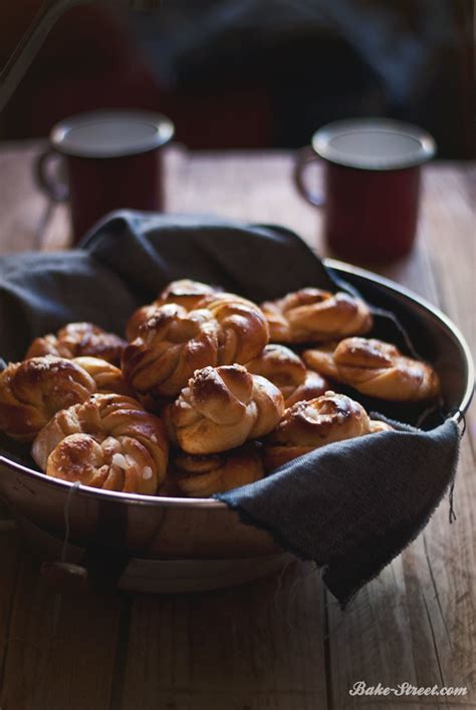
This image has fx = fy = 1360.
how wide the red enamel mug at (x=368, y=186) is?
About 8.6 centimeters

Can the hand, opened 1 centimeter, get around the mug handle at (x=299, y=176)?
Nope

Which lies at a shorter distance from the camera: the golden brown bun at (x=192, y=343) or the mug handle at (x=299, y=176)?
The golden brown bun

